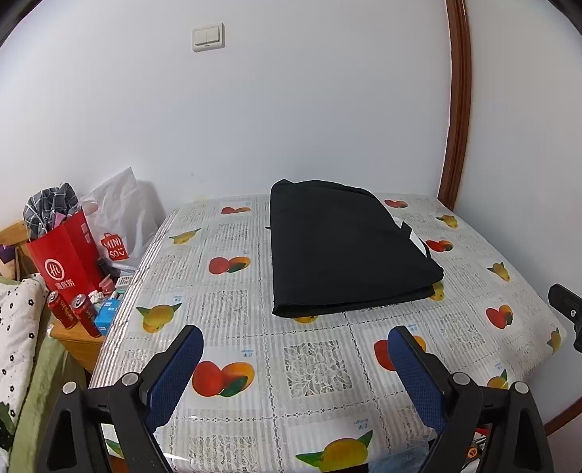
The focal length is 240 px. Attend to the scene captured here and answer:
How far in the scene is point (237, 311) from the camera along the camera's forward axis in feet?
1.20

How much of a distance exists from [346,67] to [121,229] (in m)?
0.81

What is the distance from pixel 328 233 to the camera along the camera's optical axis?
45.5 centimetres

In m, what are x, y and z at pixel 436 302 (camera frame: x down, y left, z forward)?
(0.113, -0.259, 0.366)

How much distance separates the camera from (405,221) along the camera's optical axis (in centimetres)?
62.2

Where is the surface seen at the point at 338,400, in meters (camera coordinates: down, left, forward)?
(0.194, -0.056, 0.239)

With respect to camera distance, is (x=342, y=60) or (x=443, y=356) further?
(x=342, y=60)

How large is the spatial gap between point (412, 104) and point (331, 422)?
84.4 cm

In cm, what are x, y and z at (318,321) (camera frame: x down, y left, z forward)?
(12.6, -4.1, 34.7)

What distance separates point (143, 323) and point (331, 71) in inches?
29.62

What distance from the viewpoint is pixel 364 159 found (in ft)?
2.38

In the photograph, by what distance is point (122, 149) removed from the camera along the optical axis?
0.61m

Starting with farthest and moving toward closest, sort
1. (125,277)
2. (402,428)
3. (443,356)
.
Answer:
(125,277)
(443,356)
(402,428)

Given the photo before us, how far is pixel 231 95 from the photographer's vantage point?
592 mm

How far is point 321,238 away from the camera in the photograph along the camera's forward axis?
0.44 m

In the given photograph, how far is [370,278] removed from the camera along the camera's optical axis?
14.19 inches

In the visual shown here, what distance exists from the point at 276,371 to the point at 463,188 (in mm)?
841

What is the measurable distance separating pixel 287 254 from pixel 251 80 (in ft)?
1.66

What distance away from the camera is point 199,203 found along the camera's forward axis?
716 mm

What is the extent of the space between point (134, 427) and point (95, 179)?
90.8 centimetres

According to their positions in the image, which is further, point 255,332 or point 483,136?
point 483,136

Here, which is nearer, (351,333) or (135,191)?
(351,333)

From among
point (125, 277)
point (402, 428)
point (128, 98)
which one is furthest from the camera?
point (125, 277)
